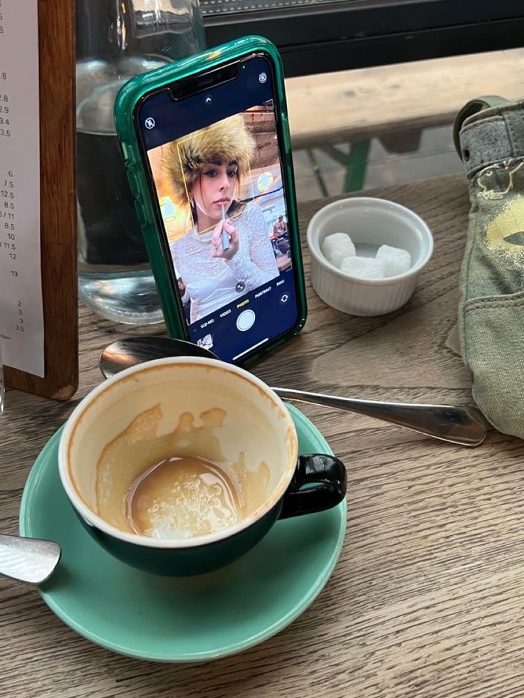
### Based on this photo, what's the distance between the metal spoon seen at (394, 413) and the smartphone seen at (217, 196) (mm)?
approximately 136 millimetres

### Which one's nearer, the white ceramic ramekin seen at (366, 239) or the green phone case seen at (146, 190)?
the green phone case

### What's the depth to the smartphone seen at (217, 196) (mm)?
approximately 540 millimetres

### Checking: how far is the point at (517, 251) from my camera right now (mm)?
approximately 589 millimetres

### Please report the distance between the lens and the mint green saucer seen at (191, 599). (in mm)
approximately 468 millimetres

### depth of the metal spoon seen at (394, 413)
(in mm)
approximately 547 millimetres

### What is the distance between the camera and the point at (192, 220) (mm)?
approximately 533 millimetres

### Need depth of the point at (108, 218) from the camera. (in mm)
approximately 568 millimetres

